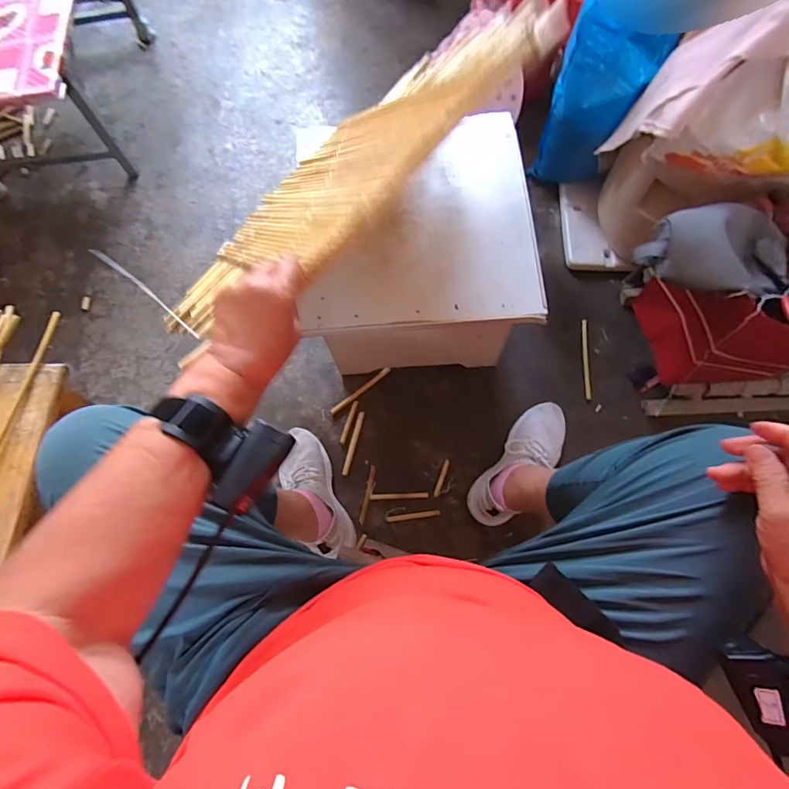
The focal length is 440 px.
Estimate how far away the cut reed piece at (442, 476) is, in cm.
85.3
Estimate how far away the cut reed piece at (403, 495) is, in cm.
84.1
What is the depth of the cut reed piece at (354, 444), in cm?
88.0
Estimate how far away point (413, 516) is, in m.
0.828
